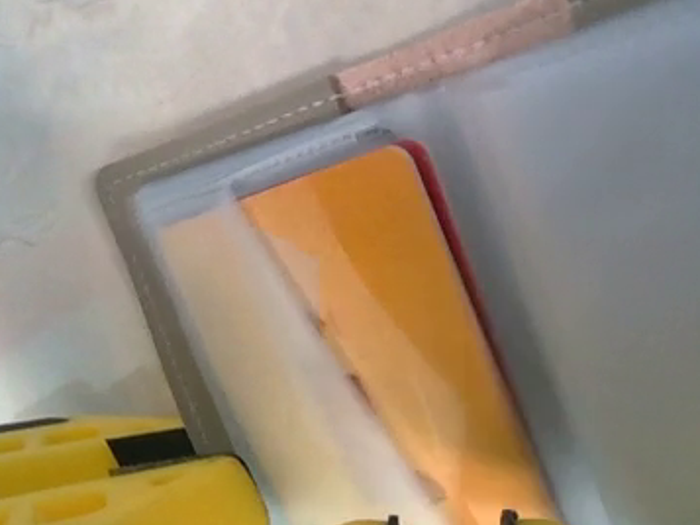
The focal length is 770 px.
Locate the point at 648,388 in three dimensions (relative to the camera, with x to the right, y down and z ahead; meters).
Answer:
(0.039, 0.017, 0.097)

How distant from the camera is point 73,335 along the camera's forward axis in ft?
0.589

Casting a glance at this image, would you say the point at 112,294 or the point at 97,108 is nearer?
the point at 97,108

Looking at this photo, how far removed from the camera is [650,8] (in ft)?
0.262

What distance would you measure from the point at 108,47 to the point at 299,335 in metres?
0.059

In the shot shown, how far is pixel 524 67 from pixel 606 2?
0.041 feet

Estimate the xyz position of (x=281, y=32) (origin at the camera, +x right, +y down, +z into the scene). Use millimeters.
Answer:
(-9, -33, 111)

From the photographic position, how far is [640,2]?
80 mm

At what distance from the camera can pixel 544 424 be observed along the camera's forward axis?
0.110 meters

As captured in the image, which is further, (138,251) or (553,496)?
(138,251)

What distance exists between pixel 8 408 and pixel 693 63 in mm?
196

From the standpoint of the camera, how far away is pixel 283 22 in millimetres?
110

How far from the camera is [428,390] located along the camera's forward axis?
10.8 cm

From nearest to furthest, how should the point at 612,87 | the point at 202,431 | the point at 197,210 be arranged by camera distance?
the point at 612,87 < the point at 197,210 < the point at 202,431

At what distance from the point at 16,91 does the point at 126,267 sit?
0.040 m

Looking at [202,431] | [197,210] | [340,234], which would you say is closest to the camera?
[340,234]

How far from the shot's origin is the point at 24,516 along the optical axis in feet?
0.380

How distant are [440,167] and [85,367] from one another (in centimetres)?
11.3

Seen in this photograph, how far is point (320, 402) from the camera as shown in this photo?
4.83 inches

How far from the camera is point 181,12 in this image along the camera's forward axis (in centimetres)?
12.2

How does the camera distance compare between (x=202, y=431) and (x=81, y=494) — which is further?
(x=202, y=431)

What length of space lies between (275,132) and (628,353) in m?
0.061

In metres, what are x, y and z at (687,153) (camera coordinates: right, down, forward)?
(0.038, -0.012, 0.083)
